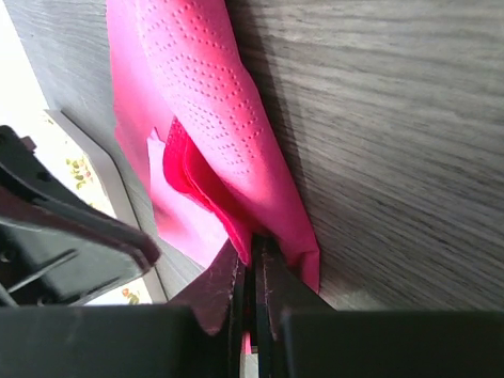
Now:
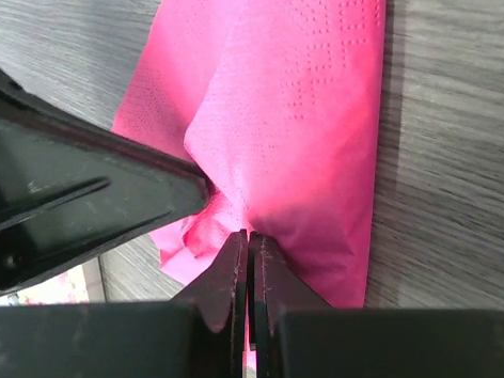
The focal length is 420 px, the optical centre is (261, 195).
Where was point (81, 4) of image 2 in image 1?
[71, 11]
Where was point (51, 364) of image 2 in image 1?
on the gripper
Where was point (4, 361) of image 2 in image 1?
on the gripper
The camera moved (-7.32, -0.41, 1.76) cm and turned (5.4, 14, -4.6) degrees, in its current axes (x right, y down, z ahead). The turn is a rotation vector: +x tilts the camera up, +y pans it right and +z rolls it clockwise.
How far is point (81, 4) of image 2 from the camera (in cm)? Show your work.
Same point in image 1: (71, 11)
Lens distortion: small
With the camera's turn undone = (71, 11) rotated by (-5.4, -14, 4.6) degrees = (-42, 13)
Shift in x = -42 − 81 = -123 px
Pixels from centre = -42 − 261 = -303 px
Depth = (focal length × move right − pixels from centre × move ahead) / shift = (420 × (-7.32) − (-303) × 1.76) / (-123) = (-3074.4 − (-533.28)) / (-123) = -2541.12 / (-123) = 20.7 cm
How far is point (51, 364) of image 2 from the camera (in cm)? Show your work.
Same point in image 1: it moves with the camera, so can't triangulate
Depth by eye ≈ 3.2 cm
